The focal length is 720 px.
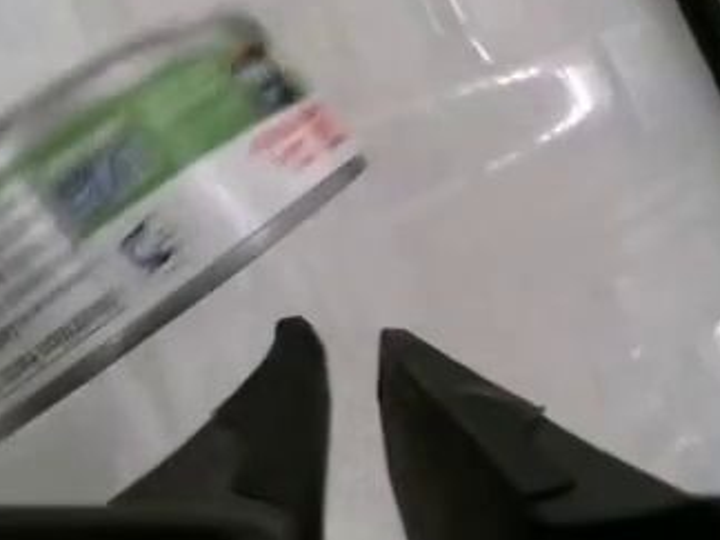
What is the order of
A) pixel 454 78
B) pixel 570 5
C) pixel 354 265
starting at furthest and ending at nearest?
pixel 570 5 → pixel 454 78 → pixel 354 265

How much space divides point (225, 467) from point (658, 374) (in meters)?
0.235

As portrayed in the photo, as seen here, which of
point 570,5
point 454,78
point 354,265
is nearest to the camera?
point 354,265

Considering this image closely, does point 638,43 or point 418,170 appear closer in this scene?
point 418,170

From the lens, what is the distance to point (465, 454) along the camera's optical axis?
0.070 meters

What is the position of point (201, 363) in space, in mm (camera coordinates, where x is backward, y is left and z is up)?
(-171, 39, -22)

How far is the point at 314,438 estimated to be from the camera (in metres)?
0.071

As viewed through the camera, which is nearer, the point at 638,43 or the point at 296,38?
the point at 296,38

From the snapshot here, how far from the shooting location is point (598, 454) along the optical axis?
2.72 inches

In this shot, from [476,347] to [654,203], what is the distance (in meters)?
0.117

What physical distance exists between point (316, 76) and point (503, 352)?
0.102 meters

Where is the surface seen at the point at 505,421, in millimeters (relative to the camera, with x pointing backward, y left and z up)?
(-75, -14, -15)

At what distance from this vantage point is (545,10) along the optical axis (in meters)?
0.282

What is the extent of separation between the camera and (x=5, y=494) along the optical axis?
0.464ft

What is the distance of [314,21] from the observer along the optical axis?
21.6 cm

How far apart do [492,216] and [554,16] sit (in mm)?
100

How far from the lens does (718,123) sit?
33.3cm

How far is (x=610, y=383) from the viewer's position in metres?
0.250

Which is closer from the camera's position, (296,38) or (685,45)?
(296,38)

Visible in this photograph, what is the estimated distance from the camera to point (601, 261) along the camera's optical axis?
0.863ft

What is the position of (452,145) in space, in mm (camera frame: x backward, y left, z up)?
(-236, -30, 41)

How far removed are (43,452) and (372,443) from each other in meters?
0.084

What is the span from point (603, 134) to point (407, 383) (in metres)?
0.223
